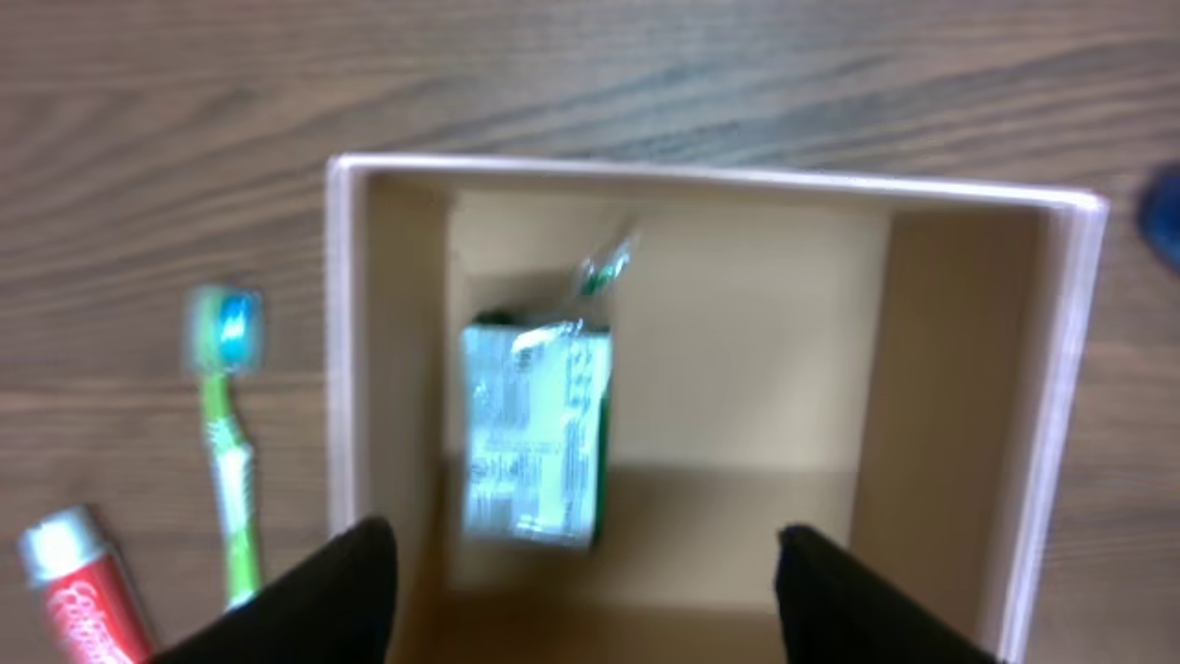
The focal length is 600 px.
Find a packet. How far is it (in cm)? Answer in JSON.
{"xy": [531, 434], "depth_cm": 23.3}
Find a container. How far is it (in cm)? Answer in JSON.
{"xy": [738, 177], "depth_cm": 14.9}
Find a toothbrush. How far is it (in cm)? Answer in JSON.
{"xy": [227, 443], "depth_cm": 26.5}
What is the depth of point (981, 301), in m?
0.176
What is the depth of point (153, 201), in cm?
25.2
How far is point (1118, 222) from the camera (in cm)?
24.2
